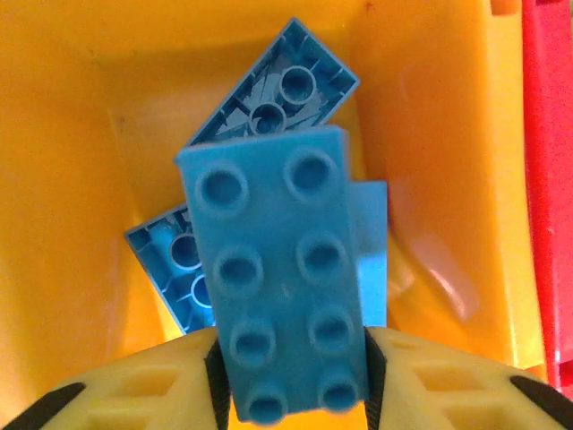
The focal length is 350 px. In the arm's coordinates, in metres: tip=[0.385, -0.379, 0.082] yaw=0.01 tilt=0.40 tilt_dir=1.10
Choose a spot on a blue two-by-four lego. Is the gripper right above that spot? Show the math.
Blue two-by-four lego: at (278, 270)
Going straight down, the gripper lands at: (296, 343)
Error right in the image ≈ -0.008 m
Error up in the image ≈ 0.025 m
Image right, in the arm's axes = (cos(yaw), sin(yaw)) = (cos(0.01), sin(0.01)) = (1.000, 0.010)
Image up, in the arm's axes = (-sin(yaw), cos(yaw)) = (-0.010, 1.000)
Move = error right * image right + error up * image up = -0.008 * (1.000, 0.010) + 0.025 * (-0.010, 1.000) = (-0.008, 0.025) m
New position = tip + move = (0.385, -0.379) + (-0.008, 0.025) = (0.377, -0.354) m
Length of the move = sqrt((-0.008)^2 + 0.025^2) = 0.026 m
Lined up (within 0.02 m)? 0.026 >= 0.02, so no
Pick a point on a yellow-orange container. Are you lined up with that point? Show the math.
Yellow-orange container: at (72, 134)
Going straight down, the gripper lands at: (296, 343)
Error right in the image ≈ -0.059 m
Error up in the image ≈ 0.058 m
Image right, in the arm's axes = (cos(yaw), sin(yaw)) = (cos(0.01), sin(0.01)) = (1.000, 0.010)
Image up, in the arm's axes = (-sin(yaw), cos(yaw)) = (-0.010, 1.000)
Move = error right * image right + error up * image up = -0.059 * (1.000, 0.010) + 0.058 * (-0.010, 1.000) = (-0.060, 0.057) m
New position = tip + move = (0.385, -0.379) + (-0.060, 0.057) = (0.325, -0.322) m
Length of the move = sqrt((-0.060)^2 + 0.057^2) = 0.083 m
Lined up (within 0.02 m)? 0.083 >= 0.02, so no
